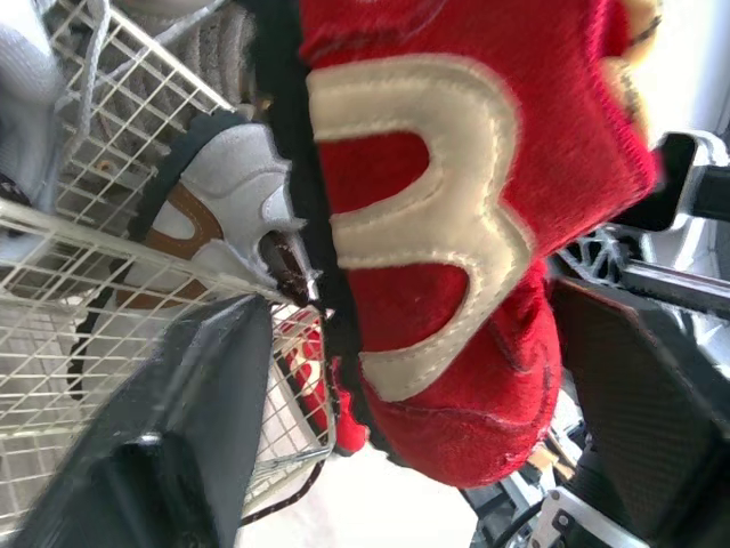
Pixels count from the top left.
the small grey shoe at (216,207) camera distance (centimeters): 20.2
the spot at pixel (335,159) observed depth (centimeters): 7.7
the spot at pixel (478,420) distance from lens (centimeters): 8.8
